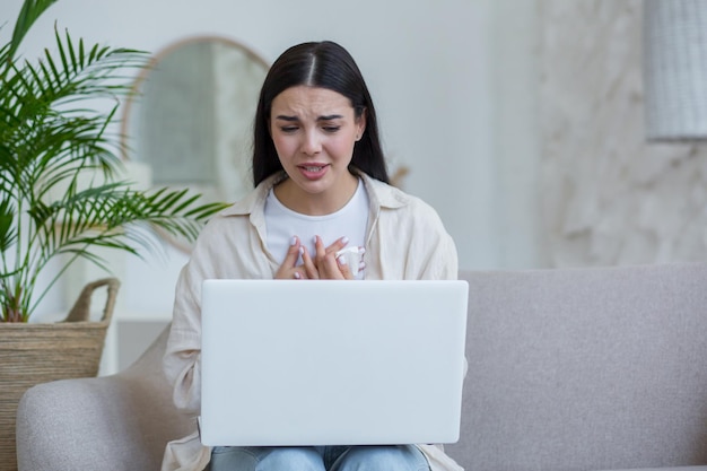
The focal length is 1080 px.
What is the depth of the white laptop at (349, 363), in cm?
152.5
